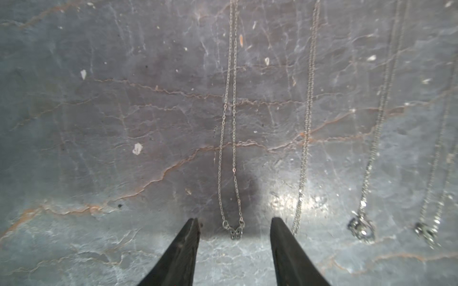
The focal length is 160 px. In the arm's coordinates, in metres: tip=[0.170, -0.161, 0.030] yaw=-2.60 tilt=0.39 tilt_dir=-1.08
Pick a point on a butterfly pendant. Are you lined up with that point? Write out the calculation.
Butterfly pendant: pixel (234, 232)
Spot straight below the gripper: (230, 209)
Error right in the picture ≈ 0.002 m
Error up in the picture ≈ -0.018 m
Picture right, in the arm's axes = (cos(yaw), sin(yaw)) = (cos(-2.60), sin(-2.60)) = (-0.857, -0.516)
Picture up, in the arm's axes = (-sin(yaw), cos(yaw)) = (0.516, -0.857)
Move = error right × picture right + error up × picture up = 0.002 × (-0.857, -0.516) + (-0.018) × (0.516, -0.857) = (-0.011, 0.014) m
New position = tip + move = (0.170, -0.161) + (-0.011, 0.014) = (0.159, -0.147) m
Length of the move = √((-0.011)² + 0.014²) = 0.018 m
Lined up (within 0.02 m)? 0.018 < 0.02, so yes
